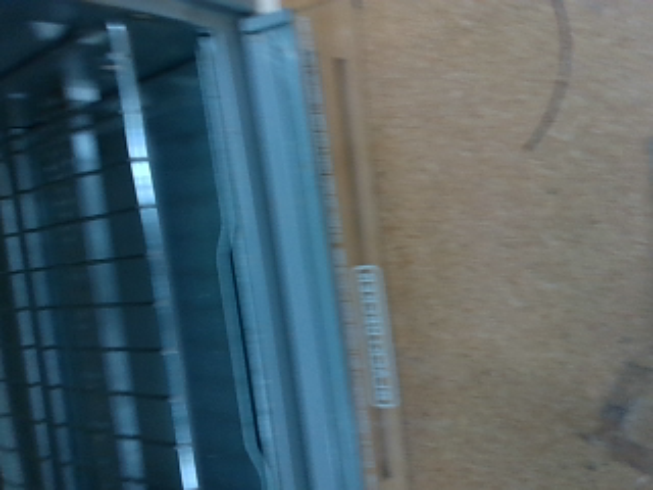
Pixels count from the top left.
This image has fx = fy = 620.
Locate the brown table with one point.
(490, 246)
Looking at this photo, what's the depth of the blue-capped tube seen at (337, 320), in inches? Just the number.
not visible
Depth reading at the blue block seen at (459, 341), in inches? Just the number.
no blue block visible
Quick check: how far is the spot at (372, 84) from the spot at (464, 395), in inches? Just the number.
6.5
